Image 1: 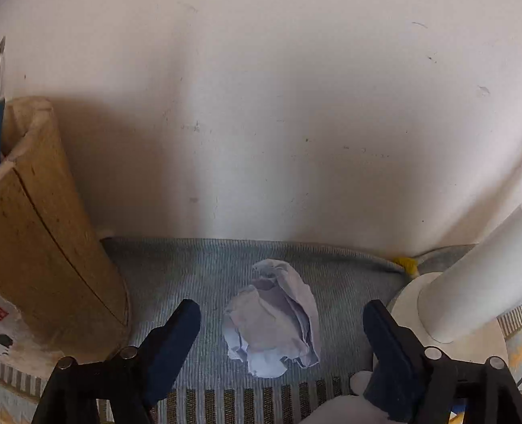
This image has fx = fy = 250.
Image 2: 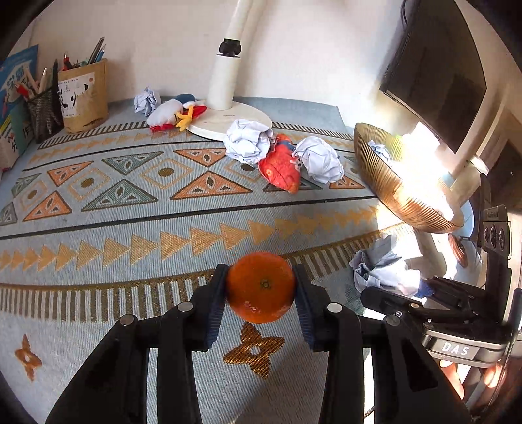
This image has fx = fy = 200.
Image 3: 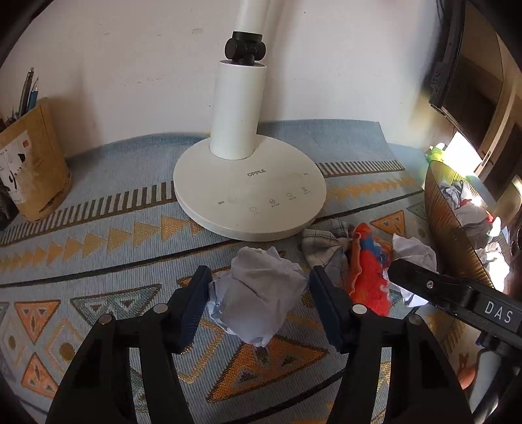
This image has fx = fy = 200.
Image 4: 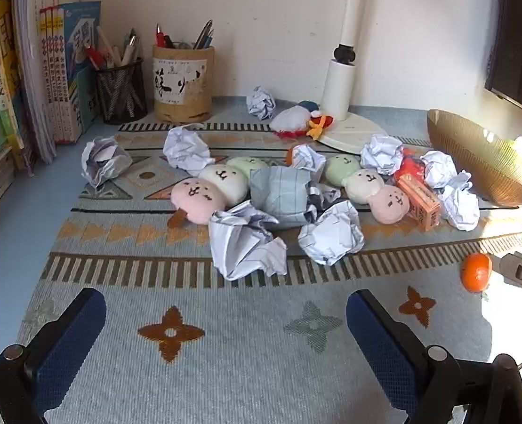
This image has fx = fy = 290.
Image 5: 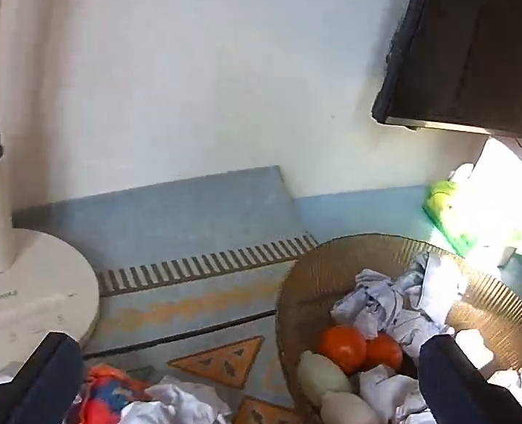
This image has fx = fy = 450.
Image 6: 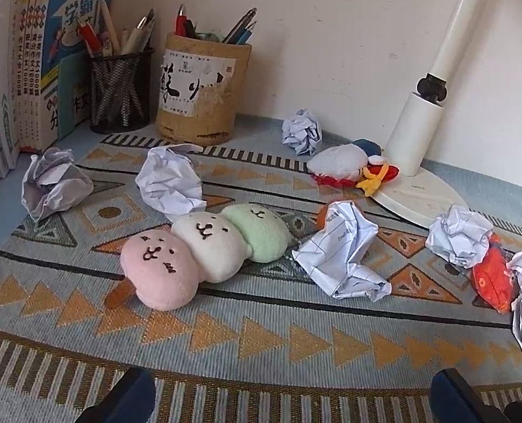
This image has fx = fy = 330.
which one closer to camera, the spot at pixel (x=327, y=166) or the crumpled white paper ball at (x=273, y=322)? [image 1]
the crumpled white paper ball at (x=273, y=322)

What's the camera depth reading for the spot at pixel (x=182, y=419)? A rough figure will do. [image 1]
86 millimetres

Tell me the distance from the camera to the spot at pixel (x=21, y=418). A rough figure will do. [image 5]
72 millimetres

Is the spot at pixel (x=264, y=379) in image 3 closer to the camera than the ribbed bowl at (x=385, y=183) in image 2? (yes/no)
yes

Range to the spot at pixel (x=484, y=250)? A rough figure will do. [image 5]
554 millimetres

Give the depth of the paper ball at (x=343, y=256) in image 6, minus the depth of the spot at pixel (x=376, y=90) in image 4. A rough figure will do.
-311 millimetres

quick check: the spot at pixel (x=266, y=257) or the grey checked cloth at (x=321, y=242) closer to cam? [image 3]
the spot at pixel (x=266, y=257)

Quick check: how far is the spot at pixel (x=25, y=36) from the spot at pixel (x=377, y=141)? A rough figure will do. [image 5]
467 millimetres

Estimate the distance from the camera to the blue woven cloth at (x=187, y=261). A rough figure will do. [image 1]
141 millimetres

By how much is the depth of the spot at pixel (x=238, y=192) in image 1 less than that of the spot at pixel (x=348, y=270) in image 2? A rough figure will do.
60 millimetres

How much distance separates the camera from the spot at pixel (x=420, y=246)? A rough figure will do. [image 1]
169 millimetres

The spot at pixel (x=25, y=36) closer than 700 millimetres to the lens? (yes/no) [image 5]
yes

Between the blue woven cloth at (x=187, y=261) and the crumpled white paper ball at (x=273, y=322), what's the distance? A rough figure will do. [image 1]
75 millimetres

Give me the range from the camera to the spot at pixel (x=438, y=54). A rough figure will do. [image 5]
410 millimetres

